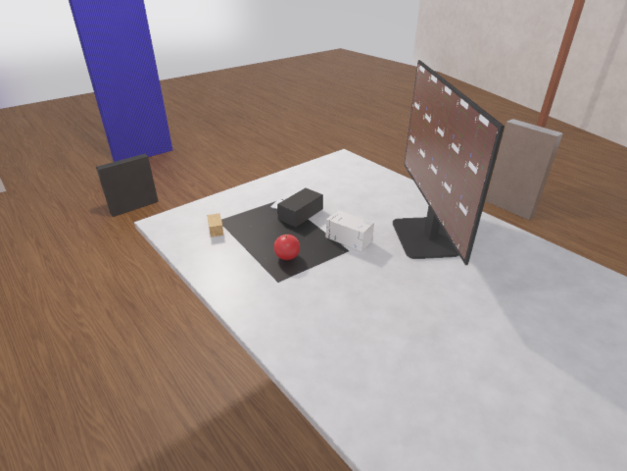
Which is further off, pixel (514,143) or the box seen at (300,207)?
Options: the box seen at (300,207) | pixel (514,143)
pixel (514,143)

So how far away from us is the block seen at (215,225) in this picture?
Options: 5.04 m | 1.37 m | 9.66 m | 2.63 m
1.37 m

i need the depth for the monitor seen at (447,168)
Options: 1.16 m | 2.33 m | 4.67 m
1.16 m

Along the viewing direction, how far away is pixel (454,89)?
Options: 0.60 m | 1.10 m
1.10 m

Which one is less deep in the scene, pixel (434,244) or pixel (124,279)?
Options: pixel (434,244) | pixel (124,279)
pixel (434,244)

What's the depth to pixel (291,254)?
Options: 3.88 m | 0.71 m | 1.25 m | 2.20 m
1.25 m

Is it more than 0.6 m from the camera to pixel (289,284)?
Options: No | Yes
Yes

